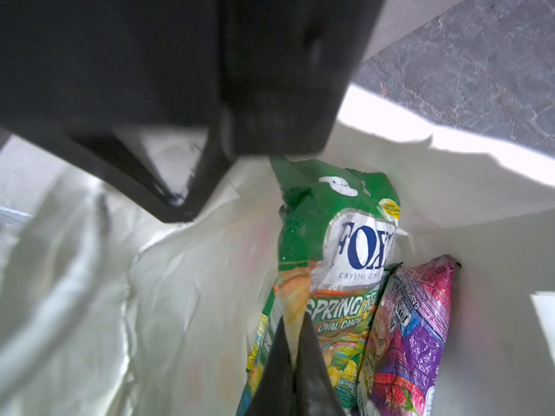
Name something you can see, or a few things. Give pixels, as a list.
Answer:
- paper bag (186, 288)

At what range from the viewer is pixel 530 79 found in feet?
0.80

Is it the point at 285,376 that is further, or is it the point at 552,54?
the point at 552,54

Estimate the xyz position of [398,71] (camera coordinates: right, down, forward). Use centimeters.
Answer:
(21.2, -22.4, 38.4)

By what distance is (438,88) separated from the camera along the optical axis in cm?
31.9

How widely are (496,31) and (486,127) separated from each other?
14.8 centimetres

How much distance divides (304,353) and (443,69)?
16.60 inches

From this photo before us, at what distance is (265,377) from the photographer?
0.07 m

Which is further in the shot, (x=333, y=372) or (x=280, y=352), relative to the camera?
(x=333, y=372)

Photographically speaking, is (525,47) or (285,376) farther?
(525,47)

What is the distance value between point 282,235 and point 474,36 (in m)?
0.45

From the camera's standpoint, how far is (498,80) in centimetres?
26.7

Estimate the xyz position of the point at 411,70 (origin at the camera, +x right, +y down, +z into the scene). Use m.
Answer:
(0.225, -0.215, 0.364)

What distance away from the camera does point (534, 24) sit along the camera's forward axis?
260 millimetres

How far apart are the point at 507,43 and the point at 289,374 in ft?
1.44

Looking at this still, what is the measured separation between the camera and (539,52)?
246mm

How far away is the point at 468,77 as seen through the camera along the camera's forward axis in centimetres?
29.5

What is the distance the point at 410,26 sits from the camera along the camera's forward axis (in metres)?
0.40
